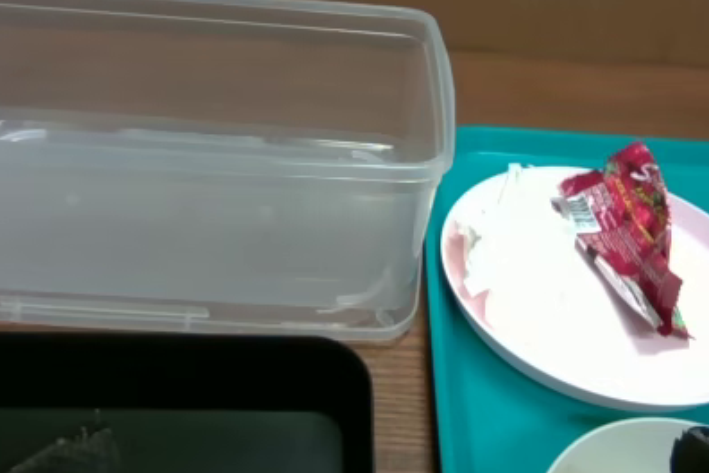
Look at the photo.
Prompt: For the plate at pixel <561, 328>, what's the left/right correction for the gripper?
Response: Right 8.7 centimeters.

Prompt: Along the line the hand is pointing, how far ahead of the fingertips does the plate at pixel <561, 328> lie?
Response: 18.5 centimeters.

